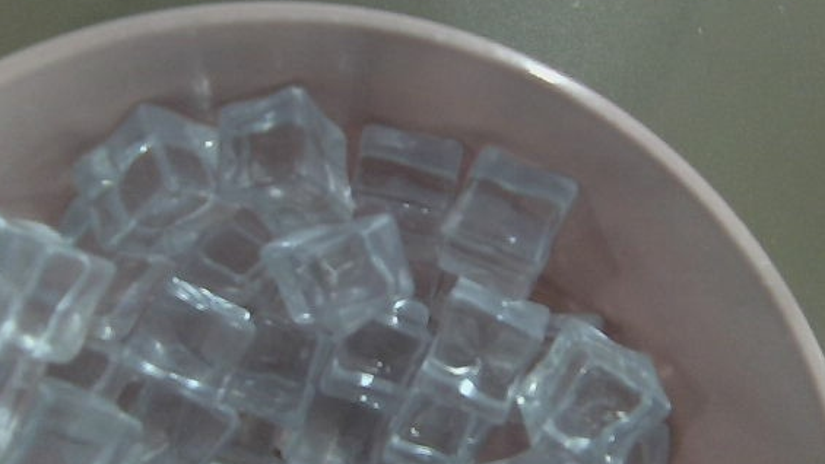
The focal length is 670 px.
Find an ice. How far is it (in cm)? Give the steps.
Location: (501, 225)
Edge pixels: (478, 280), (529, 165)
Size in pixels = sqrt((529 - 478)**2 + (280 - 165)**2) = 126 px
Real size ~ 2.7 cm
Depth = focal length * real size / size in pixels = 670 * 2.7 / 126 = 14.4 cm
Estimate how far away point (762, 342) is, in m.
0.130
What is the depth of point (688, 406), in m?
0.151
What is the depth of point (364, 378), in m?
0.154
